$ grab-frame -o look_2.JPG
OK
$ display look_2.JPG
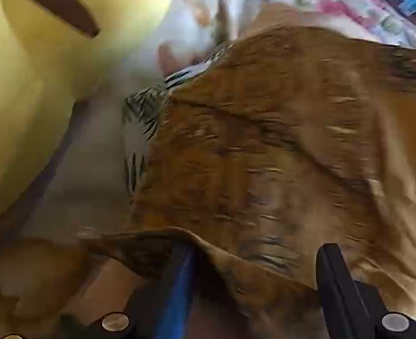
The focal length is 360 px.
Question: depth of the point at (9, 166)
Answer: Looks like 21.7 cm.

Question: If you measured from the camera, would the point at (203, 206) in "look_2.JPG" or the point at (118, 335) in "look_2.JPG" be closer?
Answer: Pretty sure it's the point at (118, 335) in "look_2.JPG".

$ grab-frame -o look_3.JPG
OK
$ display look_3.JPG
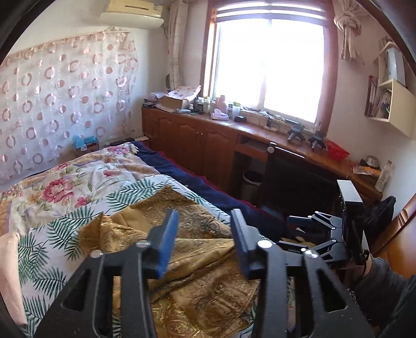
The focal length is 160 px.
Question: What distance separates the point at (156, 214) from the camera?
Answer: The point at (156, 214) sits about 35.0 cm away.

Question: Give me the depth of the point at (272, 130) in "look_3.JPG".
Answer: About 137.3 cm.

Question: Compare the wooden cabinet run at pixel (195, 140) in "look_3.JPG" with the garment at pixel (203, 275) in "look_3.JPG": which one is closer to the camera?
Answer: The garment is nearer the lens.

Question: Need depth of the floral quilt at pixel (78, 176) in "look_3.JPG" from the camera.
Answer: It's roughly 82.0 cm from the lens.

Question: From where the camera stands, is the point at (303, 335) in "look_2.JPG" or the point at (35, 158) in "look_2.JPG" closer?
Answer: The point at (303, 335) in "look_2.JPG", by the look of it.

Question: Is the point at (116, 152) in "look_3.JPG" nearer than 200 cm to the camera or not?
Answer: Yes

